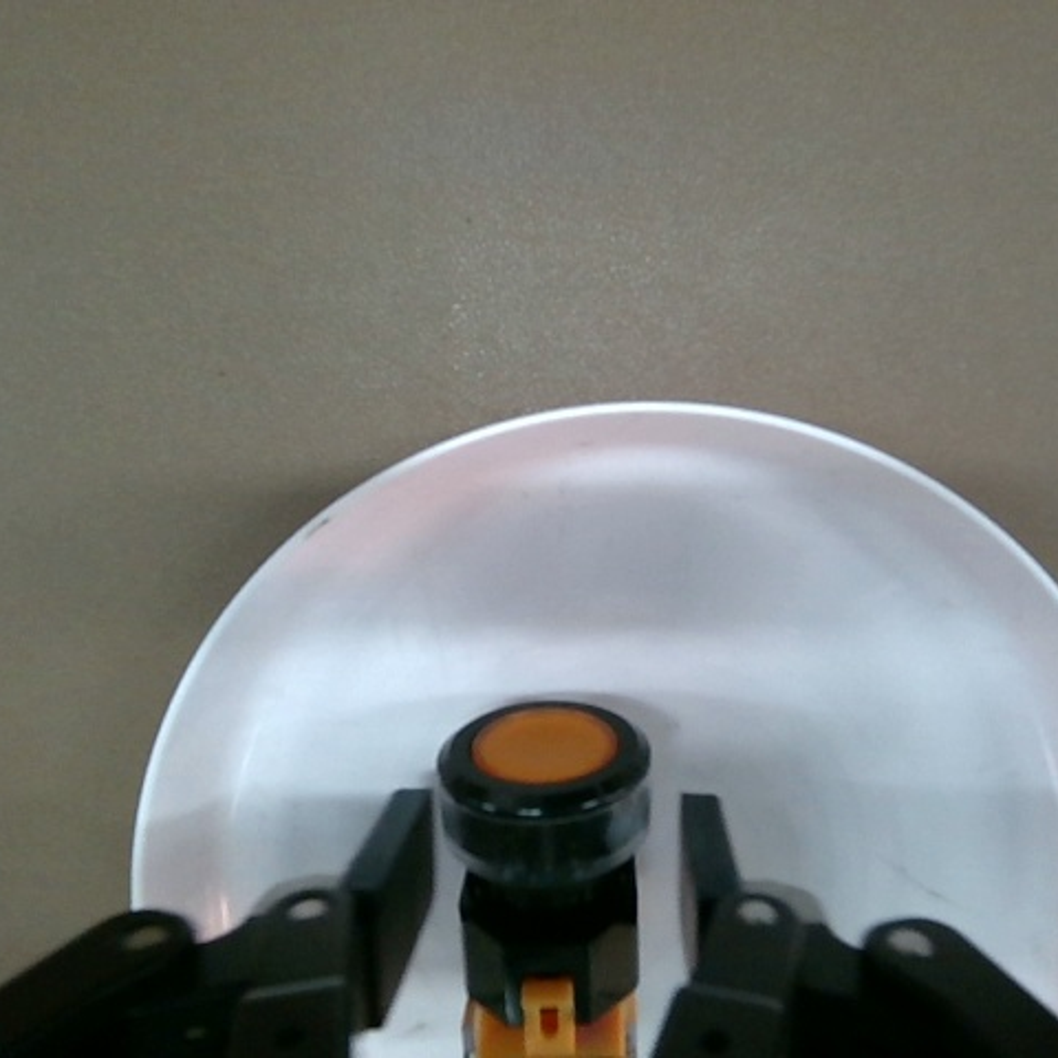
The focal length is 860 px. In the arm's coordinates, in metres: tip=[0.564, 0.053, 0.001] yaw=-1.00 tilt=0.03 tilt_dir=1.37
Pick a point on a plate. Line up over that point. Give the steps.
Plate: at (838, 655)
Going straight down, the gripper lands at: (559, 842)
Offset right in the image ≈ 0.053 m
Offset up in the image ≈ 0.038 m
Image right, in the arm's axes = (cos(yaw), sin(yaw)) = (cos(-1.00), sin(-1.00)) = (0.540, -0.841)
Image up, in the arm's axes = (-sin(yaw), cos(yaw)) = (0.841, 0.540)
Move = offset right · image right + offset up · image up = 0.053 · (0.540, -0.841) + 0.038 · (0.841, 0.540) = (0.061, -0.024) m
Goal = tip + move = (0.564, 0.053) + (0.061, -0.024) = (0.625, 0.029) m
Length of the move = √(0.061² + (-0.024)²) = 0.066 m
Already lined up (within 0.02 m)? 0.066 ≥ 0.02, so no
